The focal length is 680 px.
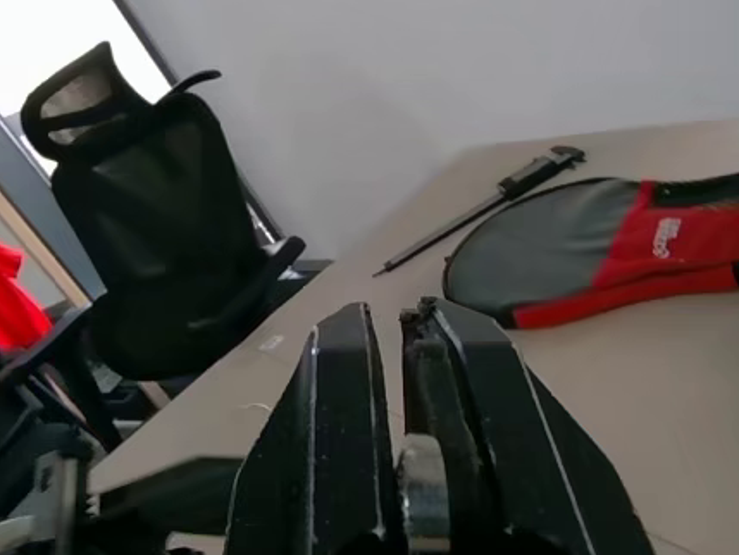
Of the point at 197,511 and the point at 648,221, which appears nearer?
the point at 197,511

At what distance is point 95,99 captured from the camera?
1.144 m

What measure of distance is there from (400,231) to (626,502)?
0.727 metres

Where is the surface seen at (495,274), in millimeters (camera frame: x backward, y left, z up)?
(-558, -101, 2)

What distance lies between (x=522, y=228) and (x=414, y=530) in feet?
1.826

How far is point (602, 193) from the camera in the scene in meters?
0.577

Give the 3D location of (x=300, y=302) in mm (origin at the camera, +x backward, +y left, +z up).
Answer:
(-773, 79, -28)

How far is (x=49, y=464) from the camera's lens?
0.184 metres

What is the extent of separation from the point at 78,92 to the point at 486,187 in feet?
2.540

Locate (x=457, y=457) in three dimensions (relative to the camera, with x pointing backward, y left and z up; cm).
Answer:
(-6.6, -0.8, -1.7)

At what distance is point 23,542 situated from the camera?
0.166 metres

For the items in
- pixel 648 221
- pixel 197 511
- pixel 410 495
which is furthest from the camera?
pixel 648 221

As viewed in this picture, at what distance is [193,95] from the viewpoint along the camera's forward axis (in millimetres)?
1135

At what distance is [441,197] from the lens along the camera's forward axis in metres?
0.803

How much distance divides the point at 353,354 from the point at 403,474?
1.6 cm

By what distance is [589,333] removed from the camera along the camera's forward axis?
46.5cm

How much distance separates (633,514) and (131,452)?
689mm

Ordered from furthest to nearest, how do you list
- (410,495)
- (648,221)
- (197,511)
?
(648,221)
(197,511)
(410,495)

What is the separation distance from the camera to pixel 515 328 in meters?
0.507

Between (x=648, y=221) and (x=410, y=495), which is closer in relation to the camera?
(x=410, y=495)

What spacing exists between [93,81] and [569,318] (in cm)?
96.0

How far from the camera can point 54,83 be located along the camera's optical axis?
1.138 metres
